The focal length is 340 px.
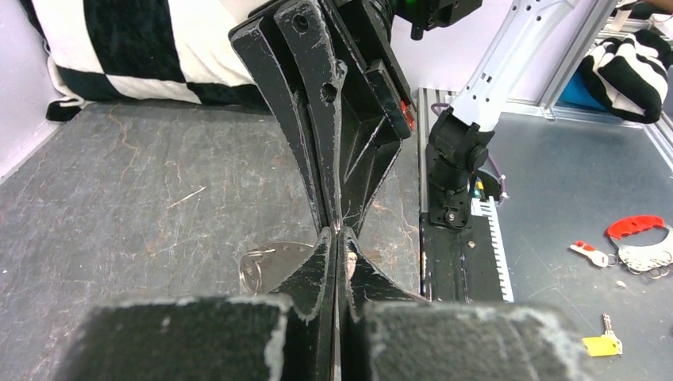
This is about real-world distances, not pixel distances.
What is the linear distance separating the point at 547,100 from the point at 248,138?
67.2cm

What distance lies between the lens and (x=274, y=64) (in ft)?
0.56

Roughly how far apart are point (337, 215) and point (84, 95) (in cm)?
77.0

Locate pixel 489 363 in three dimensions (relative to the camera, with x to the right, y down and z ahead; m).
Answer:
(0.013, 0.015, 0.030)

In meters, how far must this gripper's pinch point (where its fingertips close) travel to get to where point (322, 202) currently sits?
0.03

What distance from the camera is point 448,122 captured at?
51.5cm

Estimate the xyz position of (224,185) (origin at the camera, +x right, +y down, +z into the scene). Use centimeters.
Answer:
(-20.4, -1.1, 59.5)

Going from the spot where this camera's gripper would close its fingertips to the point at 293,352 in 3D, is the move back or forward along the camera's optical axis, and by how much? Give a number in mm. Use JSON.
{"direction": "back", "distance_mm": 107}

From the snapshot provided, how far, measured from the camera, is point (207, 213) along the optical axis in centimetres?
55.4

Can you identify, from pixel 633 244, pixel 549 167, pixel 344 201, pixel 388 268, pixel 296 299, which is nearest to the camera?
pixel 296 299

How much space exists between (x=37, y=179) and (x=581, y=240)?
91.6 cm

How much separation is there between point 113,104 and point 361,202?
760 millimetres

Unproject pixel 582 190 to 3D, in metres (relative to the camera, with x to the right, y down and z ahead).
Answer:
(0.446, -0.003, 0.632)

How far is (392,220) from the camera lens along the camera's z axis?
0.56 metres

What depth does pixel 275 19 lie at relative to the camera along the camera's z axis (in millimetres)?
157

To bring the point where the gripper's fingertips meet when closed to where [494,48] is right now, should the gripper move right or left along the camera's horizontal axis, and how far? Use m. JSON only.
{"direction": "right", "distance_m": 0.205}

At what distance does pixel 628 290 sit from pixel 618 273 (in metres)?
0.03

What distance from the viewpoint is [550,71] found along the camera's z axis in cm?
75.2

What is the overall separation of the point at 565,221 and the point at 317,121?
57.5 centimetres

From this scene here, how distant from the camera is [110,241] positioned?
1.671ft

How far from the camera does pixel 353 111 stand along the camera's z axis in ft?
0.64

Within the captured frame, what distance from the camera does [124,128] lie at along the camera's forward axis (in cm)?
67.7

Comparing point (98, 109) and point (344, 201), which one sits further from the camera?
point (98, 109)

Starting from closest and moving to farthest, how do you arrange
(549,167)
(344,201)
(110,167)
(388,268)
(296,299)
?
1. (296,299)
2. (344,201)
3. (388,268)
4. (110,167)
5. (549,167)

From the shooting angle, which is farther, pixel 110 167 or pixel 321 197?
pixel 110 167

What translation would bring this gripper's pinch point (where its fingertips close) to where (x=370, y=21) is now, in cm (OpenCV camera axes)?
(1.6, -10.4, 2.3)

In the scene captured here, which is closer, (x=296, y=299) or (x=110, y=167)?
(x=296, y=299)
